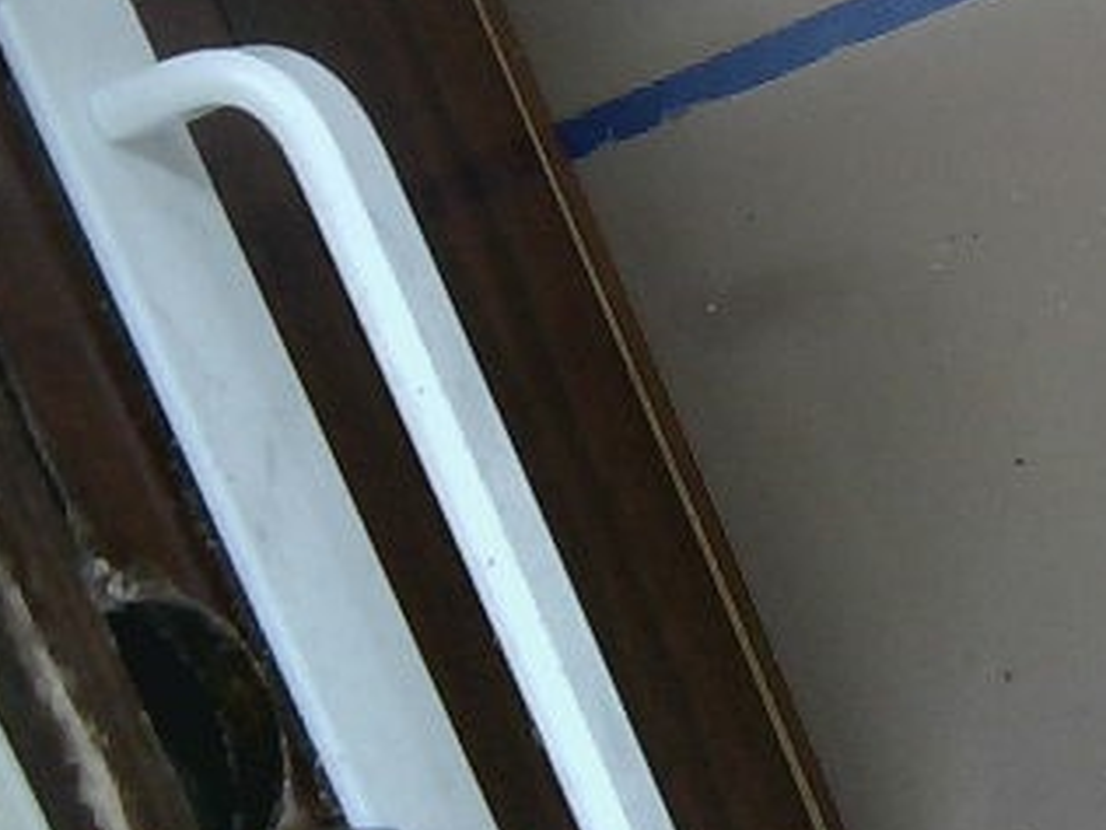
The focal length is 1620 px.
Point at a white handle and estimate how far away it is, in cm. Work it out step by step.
Location: (110, 106)
Edges: (243, 582), (515, 460)
Size in the image = sqrt((515 - 243)^2 + (582 - 460)^2) = 298 px
Physical size: about 3.9 cm
Distance from the camera = focal length * physical size / size in the image = 1620 * 3.9 / 298 = 21.2 cm
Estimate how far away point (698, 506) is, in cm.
37.5
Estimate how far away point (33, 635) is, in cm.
18.1
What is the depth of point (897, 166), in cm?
35.8
